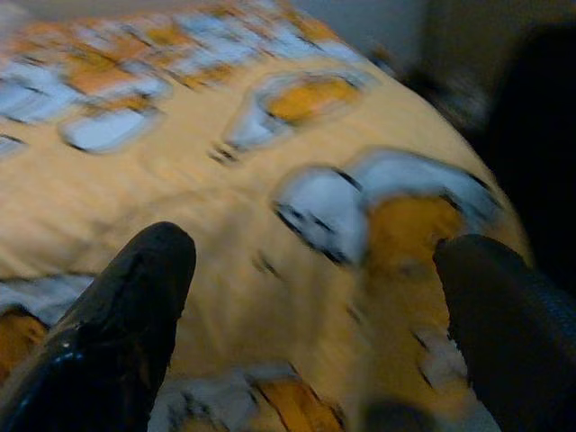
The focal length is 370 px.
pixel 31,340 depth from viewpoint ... 39.1 cm.
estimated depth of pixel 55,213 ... 38.4 cm.
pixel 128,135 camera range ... 47.4 cm.
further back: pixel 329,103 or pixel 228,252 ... Pixel 329,103.
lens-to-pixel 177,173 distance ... 40.1 cm.
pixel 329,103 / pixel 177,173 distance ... 21.1 cm.
